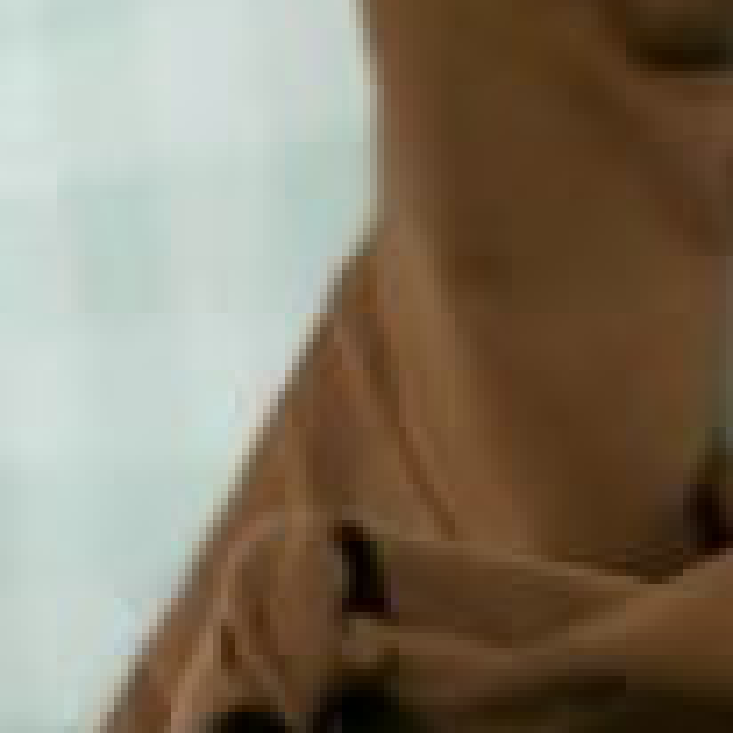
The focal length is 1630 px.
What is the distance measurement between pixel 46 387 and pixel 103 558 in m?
0.052

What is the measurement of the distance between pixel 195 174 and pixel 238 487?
81mm

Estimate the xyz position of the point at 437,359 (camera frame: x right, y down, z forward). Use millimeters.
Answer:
(15, -1, 339)

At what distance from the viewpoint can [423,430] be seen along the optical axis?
1.144 feet

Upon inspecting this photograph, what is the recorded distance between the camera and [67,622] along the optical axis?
473 mm

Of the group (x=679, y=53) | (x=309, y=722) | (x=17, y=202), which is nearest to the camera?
(x=309, y=722)

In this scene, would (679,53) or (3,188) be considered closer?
(679,53)

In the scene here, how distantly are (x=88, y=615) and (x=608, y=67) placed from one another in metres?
0.230

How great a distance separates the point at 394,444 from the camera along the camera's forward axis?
35.9cm

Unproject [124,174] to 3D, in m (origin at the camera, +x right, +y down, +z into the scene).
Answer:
(-0.064, -0.051, 0.433)

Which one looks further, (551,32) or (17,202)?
(17,202)

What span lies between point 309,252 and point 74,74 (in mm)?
95

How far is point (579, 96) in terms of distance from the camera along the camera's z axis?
1.076 feet

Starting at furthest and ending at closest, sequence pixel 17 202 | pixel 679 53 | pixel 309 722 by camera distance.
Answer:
pixel 17 202 > pixel 679 53 > pixel 309 722

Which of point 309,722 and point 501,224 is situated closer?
point 309,722

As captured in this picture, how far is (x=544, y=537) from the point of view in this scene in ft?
1.053

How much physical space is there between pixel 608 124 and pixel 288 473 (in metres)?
0.118

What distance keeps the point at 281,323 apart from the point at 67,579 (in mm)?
118

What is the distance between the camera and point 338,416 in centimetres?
37.9

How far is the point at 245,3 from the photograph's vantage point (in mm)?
400

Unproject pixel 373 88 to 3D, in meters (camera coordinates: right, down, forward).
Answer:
(0.001, -0.059, 0.347)

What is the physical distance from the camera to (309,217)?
1.296ft

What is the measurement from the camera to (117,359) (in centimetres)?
44.5
